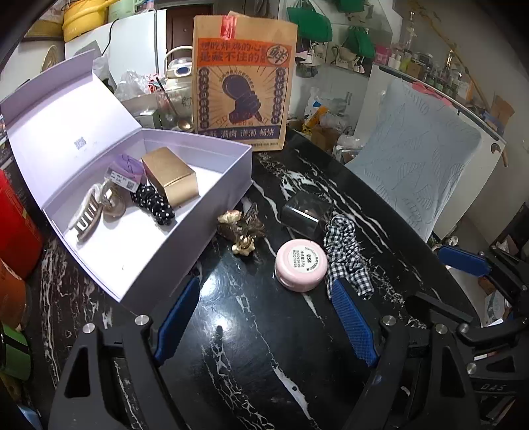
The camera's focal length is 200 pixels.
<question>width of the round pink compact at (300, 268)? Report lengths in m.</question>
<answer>0.048 m</answer>
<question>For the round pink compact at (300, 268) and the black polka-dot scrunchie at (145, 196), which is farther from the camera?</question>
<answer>The black polka-dot scrunchie</answer>
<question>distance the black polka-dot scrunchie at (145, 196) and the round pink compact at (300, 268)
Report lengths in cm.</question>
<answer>19.3 cm</answer>
